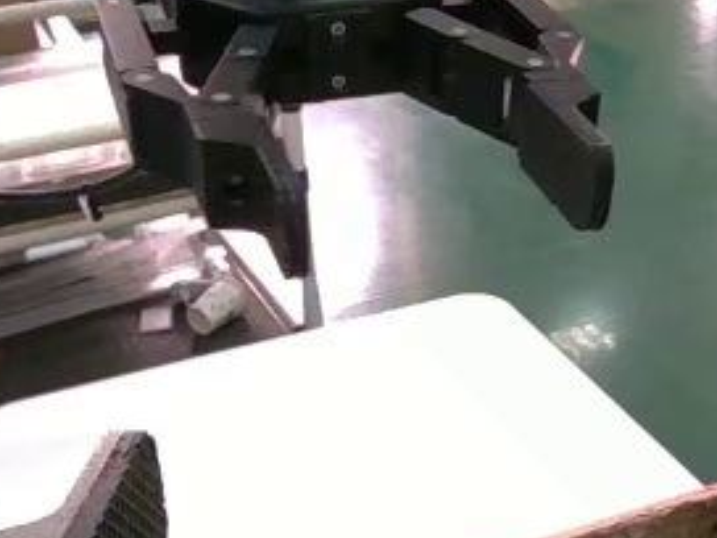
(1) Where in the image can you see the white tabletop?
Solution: (x=328, y=454)
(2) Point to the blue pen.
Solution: I can't find the blue pen in this picture.
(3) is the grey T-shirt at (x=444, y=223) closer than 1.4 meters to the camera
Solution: This image doesn't seem to have a grey T-shirt in it.
